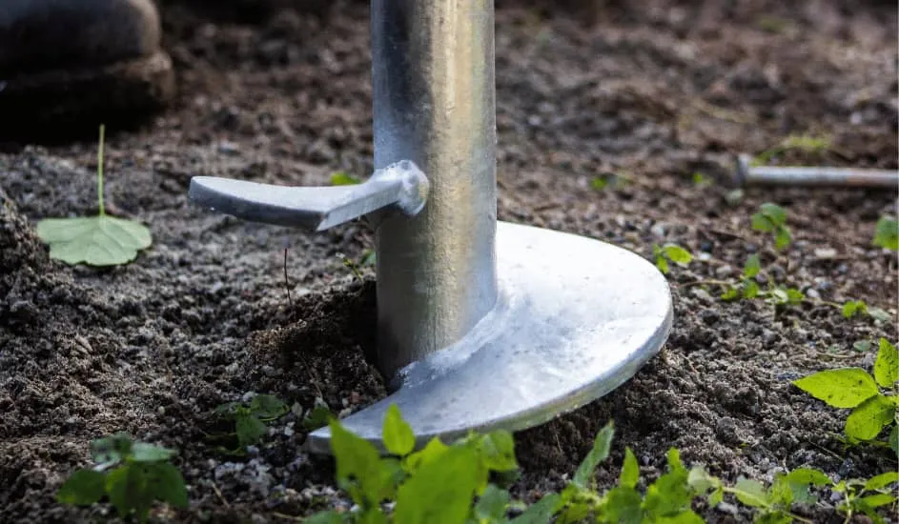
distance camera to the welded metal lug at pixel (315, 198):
0.750 meters
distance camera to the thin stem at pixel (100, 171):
1.041 meters
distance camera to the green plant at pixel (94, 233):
0.989 meters
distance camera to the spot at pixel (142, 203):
1.071 meters
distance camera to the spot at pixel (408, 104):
0.786 meters
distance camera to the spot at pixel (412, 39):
0.779 meters
